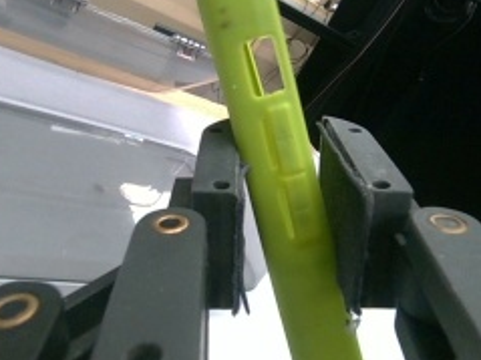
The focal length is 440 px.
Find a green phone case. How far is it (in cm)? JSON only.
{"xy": [266, 131], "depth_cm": 9.1}
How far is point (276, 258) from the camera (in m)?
0.10
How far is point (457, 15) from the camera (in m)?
1.37
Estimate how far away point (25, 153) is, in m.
0.18
